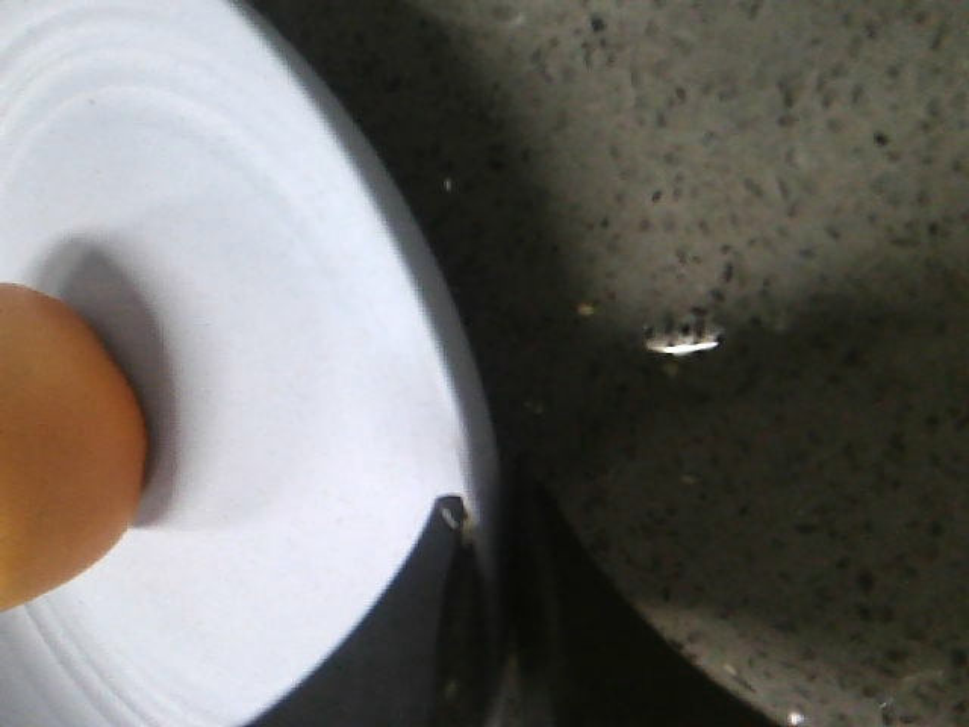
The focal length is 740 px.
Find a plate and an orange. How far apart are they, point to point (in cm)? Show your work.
Plate: pixel (193, 193), depth: about 14.8 cm
Orange: pixel (71, 424), depth: about 15.3 cm
Difference across the image: about 5.3 cm
Depth difference = 15.3 - 14.8 = 0.5 cm
Straight-line distance = sqrt(difference across the image^2 + depth difference^2) = sqrt(5.3^2 + 0.5^2) = 5.3 cm
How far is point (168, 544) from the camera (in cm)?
18.0
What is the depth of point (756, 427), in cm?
11.2
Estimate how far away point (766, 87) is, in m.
0.102
